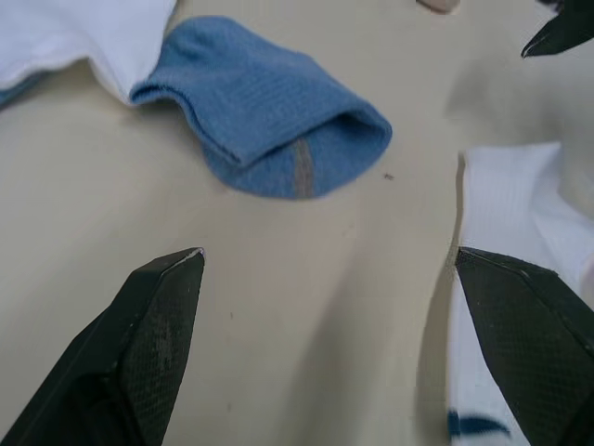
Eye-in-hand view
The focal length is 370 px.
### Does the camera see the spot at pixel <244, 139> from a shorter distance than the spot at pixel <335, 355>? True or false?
False

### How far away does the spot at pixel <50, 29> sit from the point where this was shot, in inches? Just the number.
6.7

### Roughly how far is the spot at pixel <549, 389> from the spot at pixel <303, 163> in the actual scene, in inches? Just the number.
5.2

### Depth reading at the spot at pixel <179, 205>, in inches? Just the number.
5.9

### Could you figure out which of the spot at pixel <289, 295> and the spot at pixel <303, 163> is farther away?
spot at pixel <303, 163>

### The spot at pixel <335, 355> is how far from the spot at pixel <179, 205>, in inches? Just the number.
3.3

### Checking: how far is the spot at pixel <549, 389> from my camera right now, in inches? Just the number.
2.5

